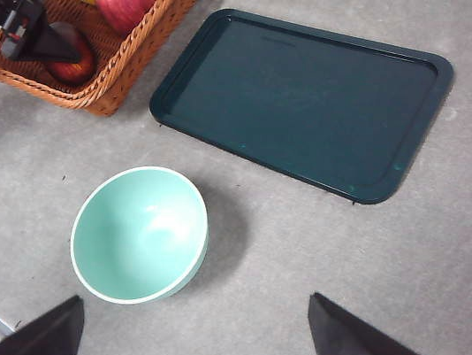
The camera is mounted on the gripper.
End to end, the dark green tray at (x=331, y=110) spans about 0.267 metres.
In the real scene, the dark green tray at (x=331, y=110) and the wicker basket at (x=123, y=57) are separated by 0.213 metres, point to point.
